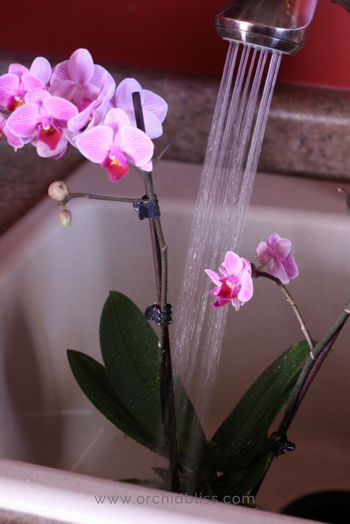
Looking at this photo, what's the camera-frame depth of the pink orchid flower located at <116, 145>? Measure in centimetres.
67.4 centimetres
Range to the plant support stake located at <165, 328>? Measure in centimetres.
76.2 centimetres
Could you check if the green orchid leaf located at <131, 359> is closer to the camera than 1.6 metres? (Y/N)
Y
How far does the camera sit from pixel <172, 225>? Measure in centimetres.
103.6 centimetres
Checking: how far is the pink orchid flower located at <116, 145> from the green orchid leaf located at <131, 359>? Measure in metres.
0.253 metres
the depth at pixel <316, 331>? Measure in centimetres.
103.9 centimetres
